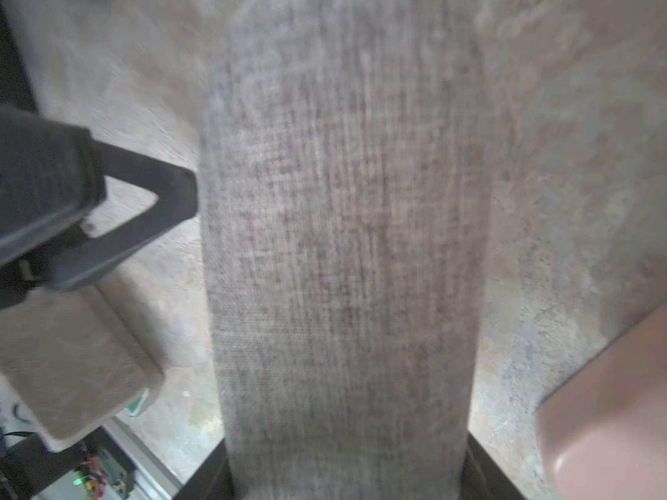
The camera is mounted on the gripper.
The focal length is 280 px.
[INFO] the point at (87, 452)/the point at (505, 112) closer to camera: the point at (505, 112)
